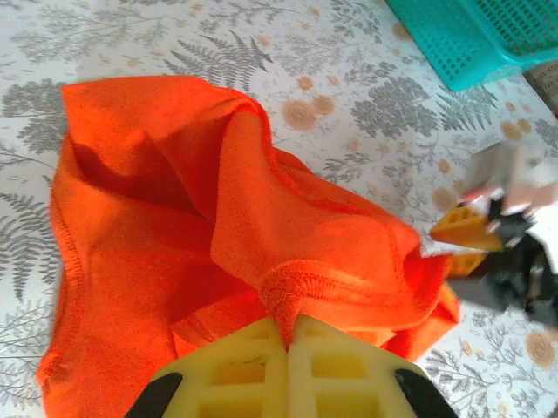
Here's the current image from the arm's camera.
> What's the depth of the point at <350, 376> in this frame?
0.072m
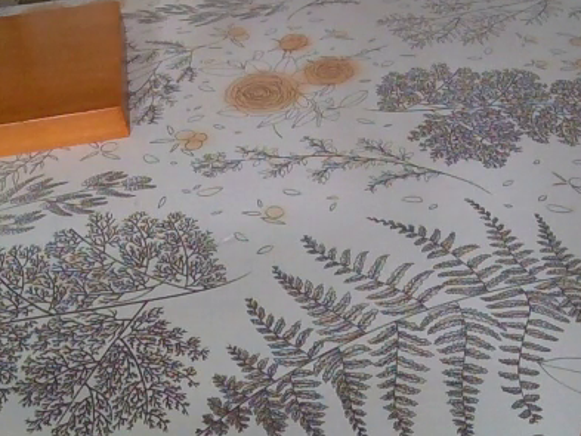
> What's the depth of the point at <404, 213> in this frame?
0.241m
